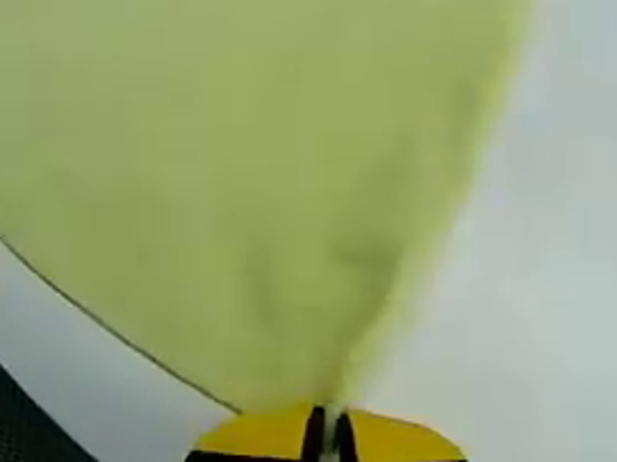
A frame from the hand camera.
Q: How far is it from the surface at (422, 201) over to the surface at (374, 444) in centimetres?
A: 7.3 cm.
Q: How far off is the surface at (119, 169) from whoever took this picture in centimetres?
A: 15.9 cm.
Q: What's the distance from my viewpoint to the surface at (529, 130) in centimetres?
A: 14.3 cm.
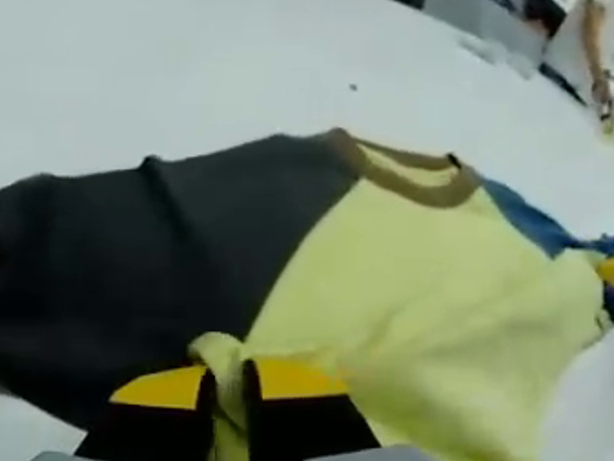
Q: How far is it from the surface at (268, 252) over to the surface at (15, 150) in centimetres?
A: 14.4 cm.
Q: How far off is the surface at (268, 252) from whoever took this picture in centimetres?
A: 17.8 cm.
Q: What's the distance from my viewpoint to the surface at (95, 44) in centimetres?
A: 24.8 cm.
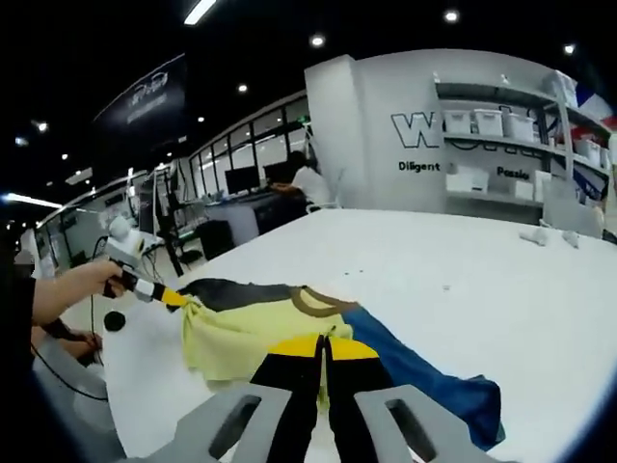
Q: How far is it from the surface at (418, 245) over to the surface at (490, 252) in centimetres?
A: 23.0 cm.
Q: How far off is the surface at (331, 139) from whoever took this picture in centimetres?
A: 235.7 cm.
Q: What's the distance from my viewpoint to the surface at (229, 143) in centimetres?
A: 439.1 cm.
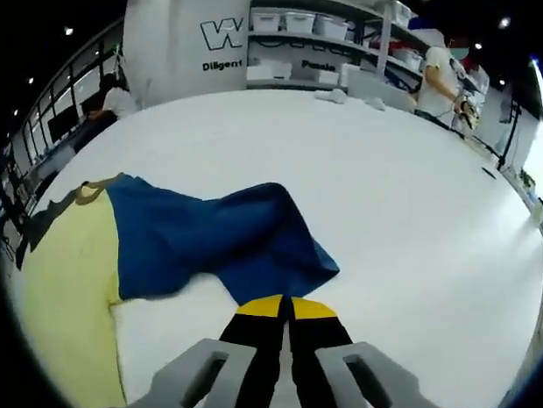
Q: How far is it from the surface at (335, 236) over to the surface at (200, 67) in centimetres?
A: 261.8 cm.
Q: How far off is the surface at (303, 74) from whoever took this picture in centimetres?
A: 200.6 cm.
Q: What's the distance from my viewpoint to the surface at (275, 216) in centimetres?
A: 14.0 cm.
